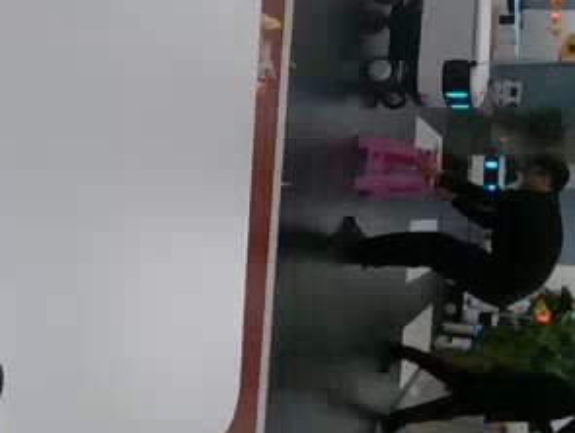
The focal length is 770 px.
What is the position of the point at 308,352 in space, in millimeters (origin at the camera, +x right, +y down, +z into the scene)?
(110, 679, 3923)

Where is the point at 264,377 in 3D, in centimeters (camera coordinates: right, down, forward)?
(-9.6, 67.1, 327.3)

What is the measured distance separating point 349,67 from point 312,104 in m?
0.73

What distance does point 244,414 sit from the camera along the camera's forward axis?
309.9 centimetres

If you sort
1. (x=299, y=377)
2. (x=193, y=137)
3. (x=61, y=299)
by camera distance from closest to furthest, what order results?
(x=61, y=299) → (x=193, y=137) → (x=299, y=377)

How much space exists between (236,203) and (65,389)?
235 mm

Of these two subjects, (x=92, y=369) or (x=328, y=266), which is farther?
(x=328, y=266)

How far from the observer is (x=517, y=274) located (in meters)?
5.18

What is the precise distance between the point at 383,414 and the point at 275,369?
2.85 meters

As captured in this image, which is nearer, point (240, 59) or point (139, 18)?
point (139, 18)

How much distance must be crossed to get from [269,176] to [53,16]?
2806mm

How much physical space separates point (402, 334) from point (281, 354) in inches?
131.67

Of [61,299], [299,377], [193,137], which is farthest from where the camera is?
[299,377]

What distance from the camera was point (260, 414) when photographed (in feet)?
10.76

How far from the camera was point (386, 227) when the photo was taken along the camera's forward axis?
18.579ft

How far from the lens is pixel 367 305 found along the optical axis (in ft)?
17.17

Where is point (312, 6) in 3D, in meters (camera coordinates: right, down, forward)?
(0.120, -0.988, 3.554)

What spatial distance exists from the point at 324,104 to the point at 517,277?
2.13m

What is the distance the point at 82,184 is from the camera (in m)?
0.41

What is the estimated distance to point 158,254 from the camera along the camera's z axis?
0.49m

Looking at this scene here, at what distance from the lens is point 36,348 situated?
0.38 metres

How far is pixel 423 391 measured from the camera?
7.57 metres
